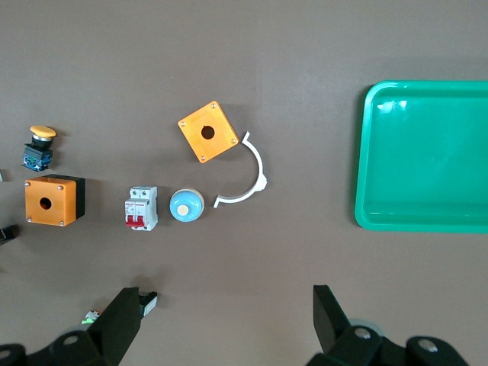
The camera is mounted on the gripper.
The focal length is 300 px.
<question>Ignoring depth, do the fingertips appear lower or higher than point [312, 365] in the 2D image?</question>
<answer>The fingertips are higher in the 2D image.</answer>
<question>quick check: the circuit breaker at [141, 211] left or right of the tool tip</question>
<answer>Left!</answer>
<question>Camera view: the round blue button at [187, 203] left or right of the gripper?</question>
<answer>Going by the photo, left.</answer>
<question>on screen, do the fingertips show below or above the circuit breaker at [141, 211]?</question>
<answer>The fingertips appear below the circuit breaker at [141, 211] in the photo.</answer>
